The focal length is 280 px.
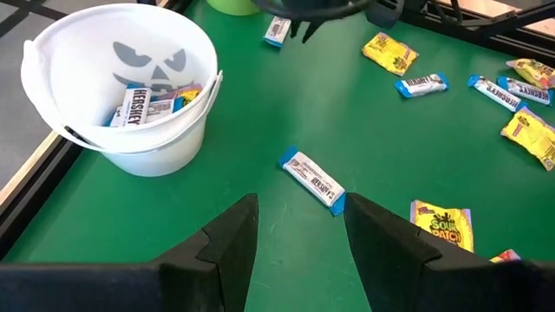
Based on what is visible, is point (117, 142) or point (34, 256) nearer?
point (117, 142)

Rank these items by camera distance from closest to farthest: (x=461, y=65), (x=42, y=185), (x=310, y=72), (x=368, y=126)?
(x=42, y=185)
(x=368, y=126)
(x=310, y=72)
(x=461, y=65)

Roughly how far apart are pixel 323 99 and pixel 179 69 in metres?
0.193

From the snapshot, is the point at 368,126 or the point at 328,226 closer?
the point at 328,226

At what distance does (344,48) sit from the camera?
0.456 m

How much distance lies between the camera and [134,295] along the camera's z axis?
3.6cm

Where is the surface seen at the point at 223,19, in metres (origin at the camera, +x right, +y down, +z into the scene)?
(-0.090, -0.222, 0.446)

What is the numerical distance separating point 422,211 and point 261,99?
245mm

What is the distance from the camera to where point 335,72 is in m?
0.427

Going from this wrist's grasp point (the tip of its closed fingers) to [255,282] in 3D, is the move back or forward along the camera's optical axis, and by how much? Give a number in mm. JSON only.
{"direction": "forward", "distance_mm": 164}

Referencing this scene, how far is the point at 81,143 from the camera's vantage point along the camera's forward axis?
220mm

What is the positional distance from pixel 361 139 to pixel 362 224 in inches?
11.84

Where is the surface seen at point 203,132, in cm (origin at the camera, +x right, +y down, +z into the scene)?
(-8.5, -2.9, 31.5)

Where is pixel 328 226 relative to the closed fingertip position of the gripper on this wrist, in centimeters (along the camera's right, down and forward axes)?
(4.4, 5.7, 20.1)

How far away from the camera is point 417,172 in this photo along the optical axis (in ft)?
1.188

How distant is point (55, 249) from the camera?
0.854ft

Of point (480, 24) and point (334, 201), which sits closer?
point (334, 201)

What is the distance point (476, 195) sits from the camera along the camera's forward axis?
0.358 meters

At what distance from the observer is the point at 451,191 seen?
1.165ft

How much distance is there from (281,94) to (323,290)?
250mm

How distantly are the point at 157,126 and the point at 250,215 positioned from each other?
160mm

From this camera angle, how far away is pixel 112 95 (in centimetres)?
31.5

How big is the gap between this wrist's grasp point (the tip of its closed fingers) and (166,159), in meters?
0.205

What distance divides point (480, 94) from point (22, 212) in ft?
2.024

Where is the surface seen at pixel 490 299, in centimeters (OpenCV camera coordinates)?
(3.3, 2.2, 4.3)

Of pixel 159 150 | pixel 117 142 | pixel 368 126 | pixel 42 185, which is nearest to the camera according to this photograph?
pixel 117 142

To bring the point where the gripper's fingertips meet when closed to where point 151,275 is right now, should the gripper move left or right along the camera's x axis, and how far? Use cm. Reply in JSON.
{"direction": "left", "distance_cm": 2.6}
